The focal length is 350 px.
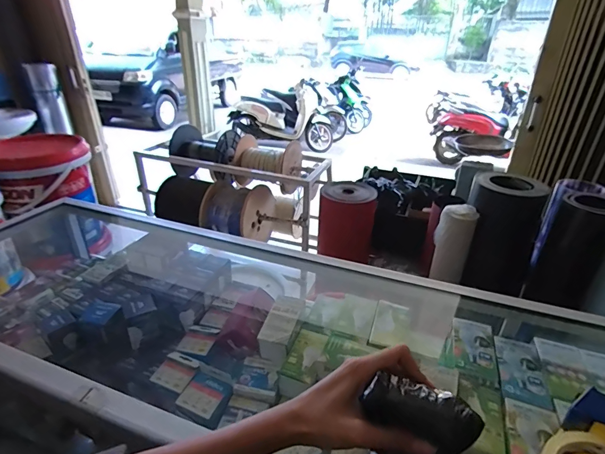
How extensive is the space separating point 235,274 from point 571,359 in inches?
35.63

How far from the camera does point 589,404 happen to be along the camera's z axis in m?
0.341

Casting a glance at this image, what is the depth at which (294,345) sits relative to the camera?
1.957 feet

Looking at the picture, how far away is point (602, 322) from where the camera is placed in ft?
1.711

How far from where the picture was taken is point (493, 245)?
1286mm

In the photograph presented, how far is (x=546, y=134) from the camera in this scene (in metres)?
2.109

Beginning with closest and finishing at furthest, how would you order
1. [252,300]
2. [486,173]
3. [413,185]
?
[252,300] → [486,173] → [413,185]

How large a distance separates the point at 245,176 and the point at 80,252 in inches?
44.63

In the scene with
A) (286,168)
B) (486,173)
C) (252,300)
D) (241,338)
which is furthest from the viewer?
(286,168)

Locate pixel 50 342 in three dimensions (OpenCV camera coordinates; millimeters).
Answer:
(-427, 195, 596)

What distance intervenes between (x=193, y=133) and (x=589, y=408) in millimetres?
2161

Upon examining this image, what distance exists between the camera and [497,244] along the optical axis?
4.193 ft

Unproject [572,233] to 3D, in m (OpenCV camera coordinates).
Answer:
(0.892, 0.022, 1.164)

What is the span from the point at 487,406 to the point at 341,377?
0.314 meters

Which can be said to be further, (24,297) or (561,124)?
(561,124)

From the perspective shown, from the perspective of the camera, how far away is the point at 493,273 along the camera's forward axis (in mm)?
1287

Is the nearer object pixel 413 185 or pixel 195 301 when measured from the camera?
pixel 195 301

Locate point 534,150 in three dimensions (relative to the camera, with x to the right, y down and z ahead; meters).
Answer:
(1.412, -0.464, 2.142)

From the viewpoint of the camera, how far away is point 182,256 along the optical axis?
29.87 inches

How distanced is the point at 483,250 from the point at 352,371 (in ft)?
3.934

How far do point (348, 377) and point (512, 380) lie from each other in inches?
14.18

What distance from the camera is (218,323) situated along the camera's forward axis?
2.225ft
